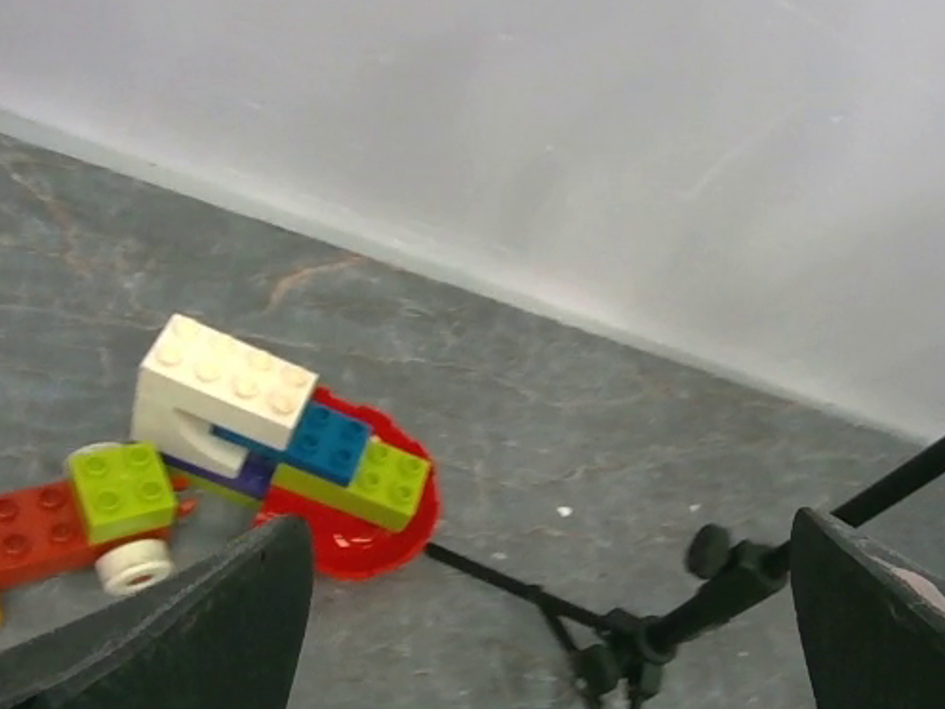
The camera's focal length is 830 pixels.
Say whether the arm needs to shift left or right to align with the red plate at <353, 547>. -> left
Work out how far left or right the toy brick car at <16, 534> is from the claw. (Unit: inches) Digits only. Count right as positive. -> -8.1
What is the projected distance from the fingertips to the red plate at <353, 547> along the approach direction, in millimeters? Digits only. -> 122
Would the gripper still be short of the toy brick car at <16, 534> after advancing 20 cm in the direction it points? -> No
